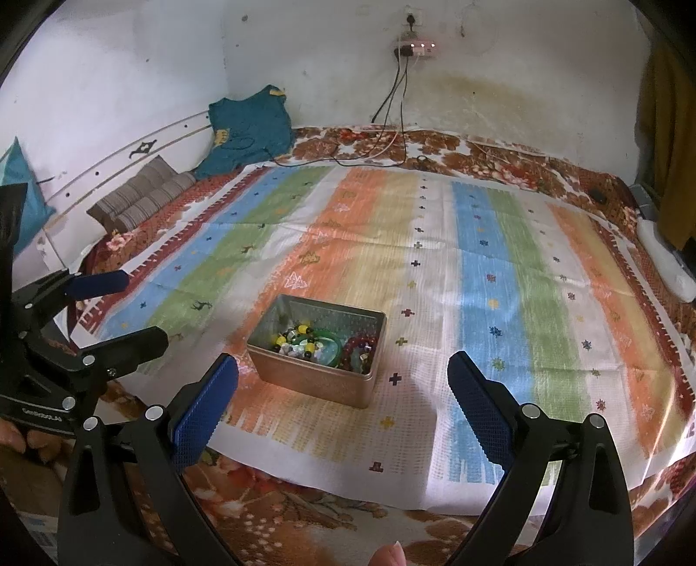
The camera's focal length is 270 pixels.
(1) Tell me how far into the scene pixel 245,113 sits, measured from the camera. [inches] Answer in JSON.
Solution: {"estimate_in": 39.5}
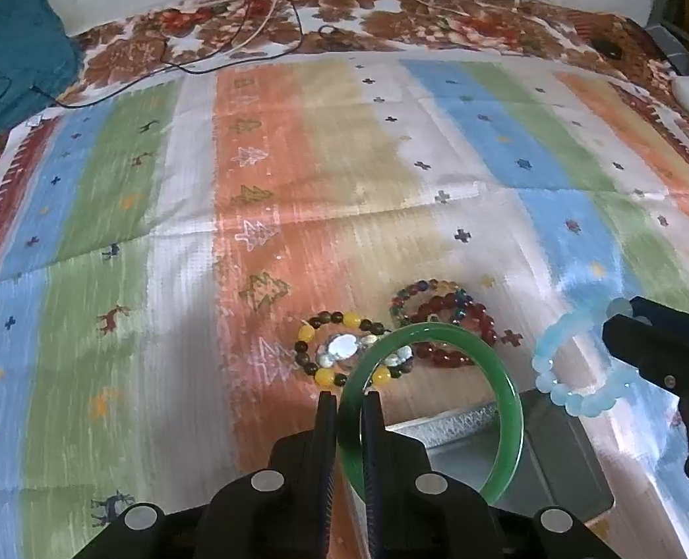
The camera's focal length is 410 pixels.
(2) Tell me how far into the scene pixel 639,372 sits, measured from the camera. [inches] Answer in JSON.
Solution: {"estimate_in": 4.6}
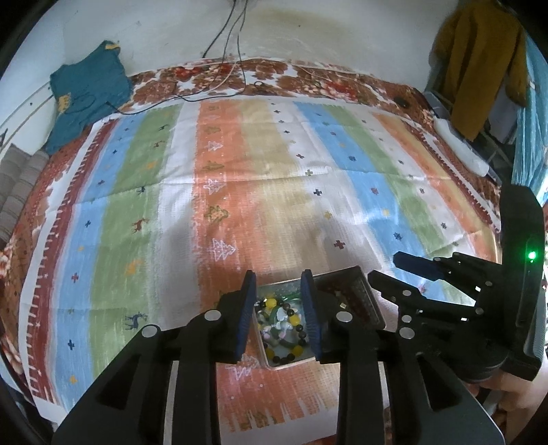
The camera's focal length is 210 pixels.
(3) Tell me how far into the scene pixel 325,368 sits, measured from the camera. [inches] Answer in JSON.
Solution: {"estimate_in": 8.5}
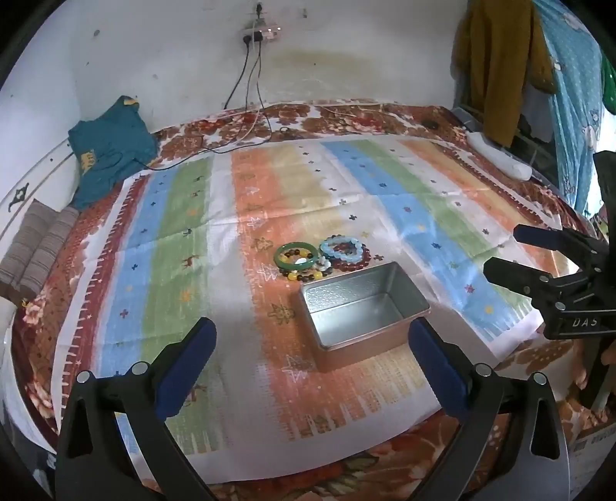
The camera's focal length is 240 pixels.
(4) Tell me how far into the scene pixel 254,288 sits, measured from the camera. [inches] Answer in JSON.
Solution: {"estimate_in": 13.7}
